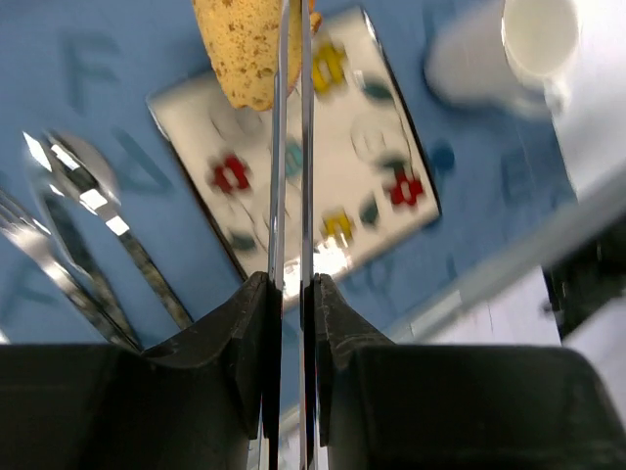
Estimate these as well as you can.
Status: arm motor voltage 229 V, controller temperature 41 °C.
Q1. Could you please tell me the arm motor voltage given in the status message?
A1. The arm motor voltage is 229 V.

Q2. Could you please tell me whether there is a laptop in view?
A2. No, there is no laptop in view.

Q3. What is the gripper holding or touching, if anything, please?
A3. A yellow-orange object with dark specks

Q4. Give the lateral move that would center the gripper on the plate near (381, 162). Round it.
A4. 8 centimeters to the right, more or less.

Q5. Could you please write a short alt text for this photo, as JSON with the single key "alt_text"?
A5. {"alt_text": "A gripper above a blue surface with a flower-patterned square, metal cutlery and a white cup"}

